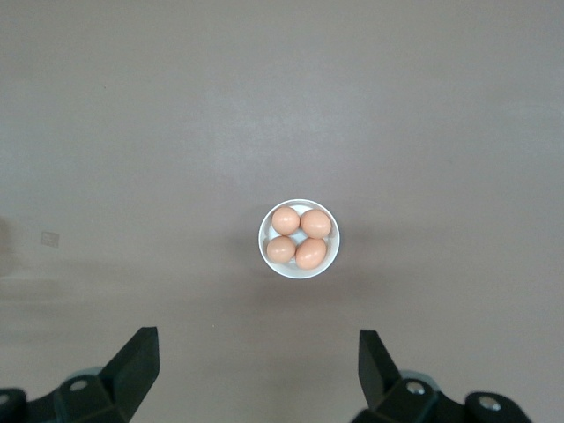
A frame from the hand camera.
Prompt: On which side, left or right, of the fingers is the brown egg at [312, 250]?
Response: right

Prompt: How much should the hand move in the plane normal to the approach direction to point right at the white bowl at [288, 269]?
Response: right: 2.1cm, down: 6.6cm

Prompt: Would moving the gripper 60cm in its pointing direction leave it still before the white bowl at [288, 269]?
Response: nope

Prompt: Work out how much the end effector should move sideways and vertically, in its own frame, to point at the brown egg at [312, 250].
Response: right: 5.6cm, down: 3.5cm

